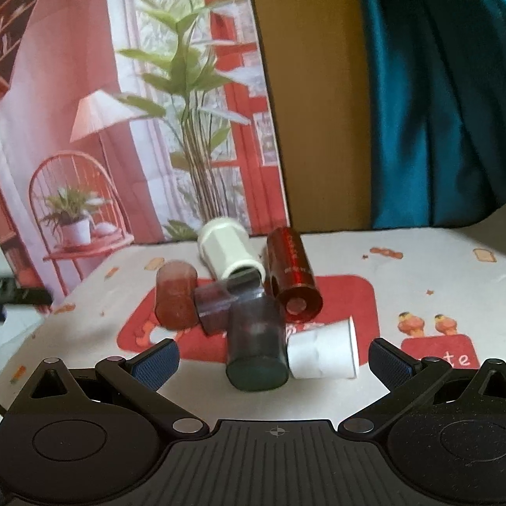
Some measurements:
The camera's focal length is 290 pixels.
Q1. For my lab report, what is the width of the white paper cup near 323,352?
a. 10 cm b. 22 cm c. 15 cm d. 7 cm
A1. d

Q2. Checking: how far is the dark translucent cup near 255,350 from my camera right now?
a. 9 cm b. 28 cm c. 16 cm
A2. b

